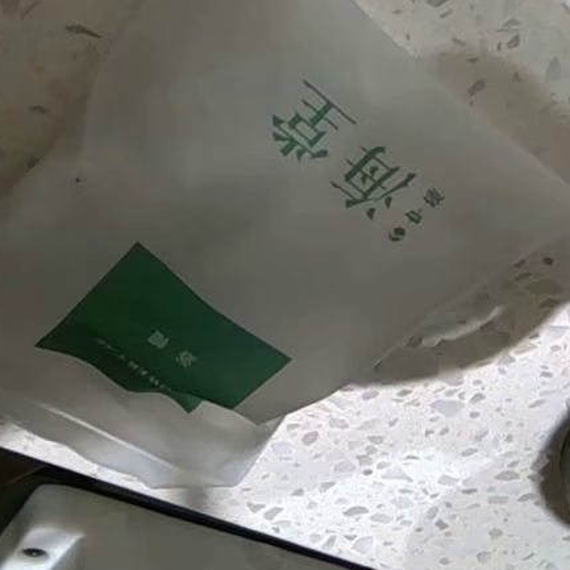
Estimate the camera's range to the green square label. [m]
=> The green square label sits about 0.131 m away.
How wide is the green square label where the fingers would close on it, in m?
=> Roughly 0.031 m.
